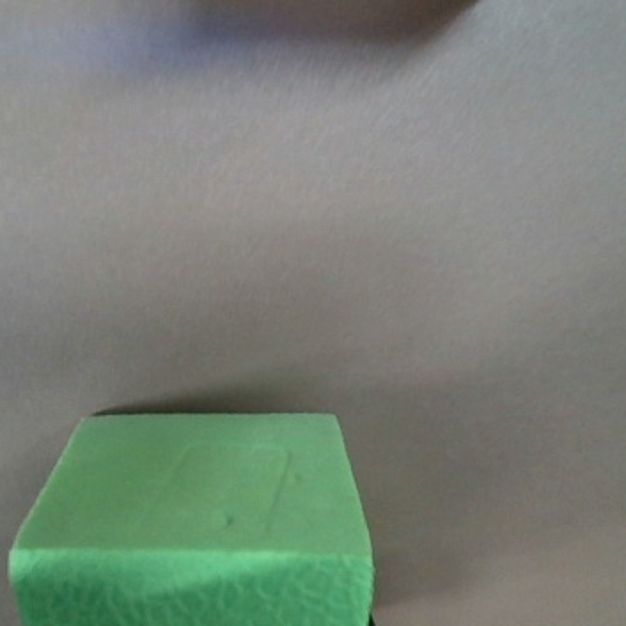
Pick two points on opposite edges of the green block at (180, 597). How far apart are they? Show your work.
Real size: about 5.8 cm
Edge pixels: (16, 597), (371, 597)
Apparent size = 371 - 16 = 355 px
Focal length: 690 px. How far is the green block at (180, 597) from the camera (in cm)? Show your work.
Distance = focal length * real size / apparent size = 690 * 5.8 / 355 = 11.3 cm
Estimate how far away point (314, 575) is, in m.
0.11
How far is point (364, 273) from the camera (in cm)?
15.6
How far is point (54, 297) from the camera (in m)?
0.16
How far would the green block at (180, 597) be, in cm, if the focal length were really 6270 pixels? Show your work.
Distance = focal length * real size / apparent size = 6270 * 5.8 / 355 = 102.4 cm
